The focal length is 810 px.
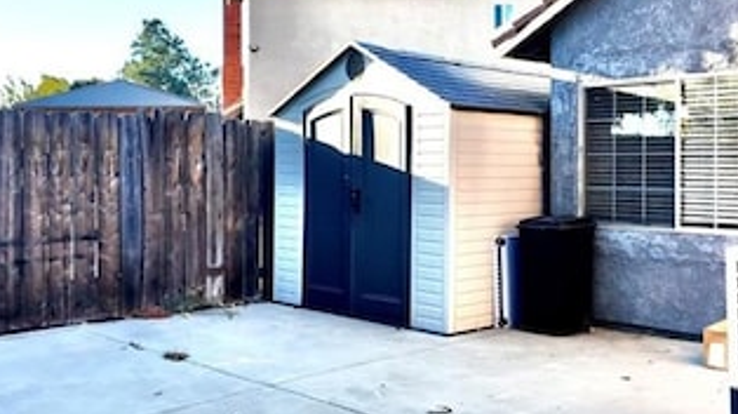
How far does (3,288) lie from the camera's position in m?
7.57

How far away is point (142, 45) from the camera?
5605cm

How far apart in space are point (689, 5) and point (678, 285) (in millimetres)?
2318

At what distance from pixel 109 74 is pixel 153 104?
3046 cm

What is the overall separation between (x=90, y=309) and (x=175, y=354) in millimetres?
1866

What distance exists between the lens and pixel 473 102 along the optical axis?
7.21m

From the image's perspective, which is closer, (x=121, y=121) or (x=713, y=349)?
(x=713, y=349)

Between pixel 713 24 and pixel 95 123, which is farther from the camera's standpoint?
pixel 95 123

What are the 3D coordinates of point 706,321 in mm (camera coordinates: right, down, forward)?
(2750, 931, 6387)

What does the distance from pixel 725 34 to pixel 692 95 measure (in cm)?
56

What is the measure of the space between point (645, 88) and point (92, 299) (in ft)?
17.9

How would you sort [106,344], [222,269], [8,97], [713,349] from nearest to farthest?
[713,349], [106,344], [222,269], [8,97]

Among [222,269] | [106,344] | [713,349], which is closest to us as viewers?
[713,349]

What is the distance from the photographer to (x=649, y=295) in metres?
6.76

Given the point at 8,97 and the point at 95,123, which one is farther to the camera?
the point at 8,97

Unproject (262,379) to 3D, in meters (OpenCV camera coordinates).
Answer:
(-0.70, 1.15, 5.65)

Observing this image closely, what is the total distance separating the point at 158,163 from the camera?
8.42 m

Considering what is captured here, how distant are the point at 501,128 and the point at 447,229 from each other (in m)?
1.09

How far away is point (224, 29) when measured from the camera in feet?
69.0

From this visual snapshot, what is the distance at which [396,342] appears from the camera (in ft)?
22.4

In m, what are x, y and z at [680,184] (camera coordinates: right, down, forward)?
(2.60, -0.18, 6.52)

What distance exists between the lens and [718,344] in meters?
5.57

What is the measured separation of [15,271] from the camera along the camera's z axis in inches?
300
